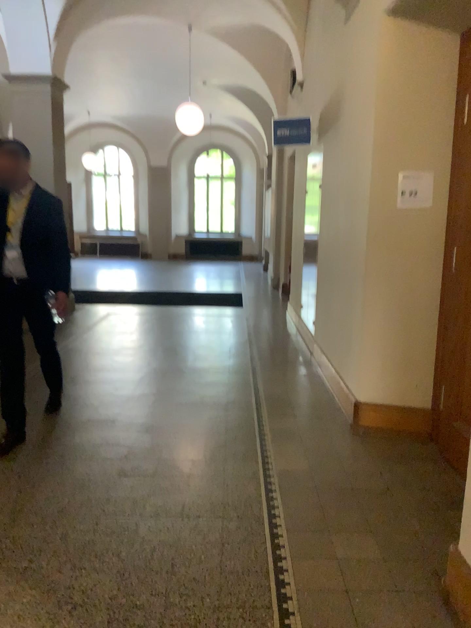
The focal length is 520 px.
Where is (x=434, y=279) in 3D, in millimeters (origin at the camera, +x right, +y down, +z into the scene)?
(1287, -177, 3379)

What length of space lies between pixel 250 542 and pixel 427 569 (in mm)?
749

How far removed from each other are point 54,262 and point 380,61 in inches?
95.8

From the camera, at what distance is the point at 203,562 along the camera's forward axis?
221 centimetres

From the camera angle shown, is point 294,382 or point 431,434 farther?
point 294,382

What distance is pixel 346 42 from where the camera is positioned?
158 inches

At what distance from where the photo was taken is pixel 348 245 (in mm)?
3912

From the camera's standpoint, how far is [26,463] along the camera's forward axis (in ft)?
10.0

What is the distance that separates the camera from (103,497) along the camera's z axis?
8.86 ft

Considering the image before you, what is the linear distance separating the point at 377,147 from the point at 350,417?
5.98 feet

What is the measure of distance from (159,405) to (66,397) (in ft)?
2.43

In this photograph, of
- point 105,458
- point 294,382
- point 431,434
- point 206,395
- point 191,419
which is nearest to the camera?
point 105,458

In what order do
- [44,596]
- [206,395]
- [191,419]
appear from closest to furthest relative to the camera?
1. [44,596]
2. [191,419]
3. [206,395]

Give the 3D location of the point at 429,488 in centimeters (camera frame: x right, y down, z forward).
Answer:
(106, 99, 286)

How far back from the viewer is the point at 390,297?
3.46 metres

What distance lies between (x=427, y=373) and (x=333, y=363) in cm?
123

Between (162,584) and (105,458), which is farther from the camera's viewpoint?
(105,458)

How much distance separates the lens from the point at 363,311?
11.8ft

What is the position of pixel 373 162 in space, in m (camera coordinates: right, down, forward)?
(0.89, -0.94, 3.39)

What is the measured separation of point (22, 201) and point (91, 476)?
1.76 m

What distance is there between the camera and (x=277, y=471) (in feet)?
9.90

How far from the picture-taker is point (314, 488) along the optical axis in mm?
2826

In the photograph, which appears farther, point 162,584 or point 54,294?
point 54,294
